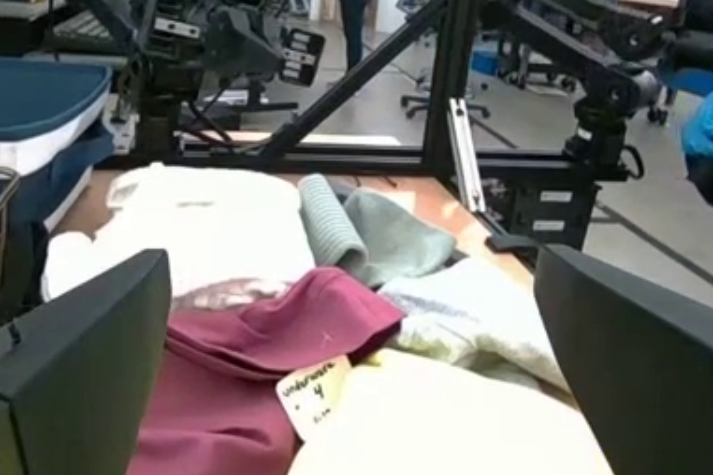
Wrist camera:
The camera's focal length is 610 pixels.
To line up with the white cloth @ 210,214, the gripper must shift left.
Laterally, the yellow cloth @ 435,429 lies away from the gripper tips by 5.6 cm to the right.
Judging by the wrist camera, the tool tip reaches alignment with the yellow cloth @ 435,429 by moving down.
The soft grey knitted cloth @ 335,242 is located 34.5 cm from the end effector's fingertips.
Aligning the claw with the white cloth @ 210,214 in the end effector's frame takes 7.2 cm to the left and 13.1 cm down.
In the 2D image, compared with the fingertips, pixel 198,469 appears lower.
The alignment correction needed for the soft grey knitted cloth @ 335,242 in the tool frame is 2.0 cm to the right and 15.4 cm down.
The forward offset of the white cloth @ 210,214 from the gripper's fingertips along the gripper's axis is 30.7 cm.
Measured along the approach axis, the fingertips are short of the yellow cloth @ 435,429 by 12.8 cm.
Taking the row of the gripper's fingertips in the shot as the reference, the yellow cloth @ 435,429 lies below it.
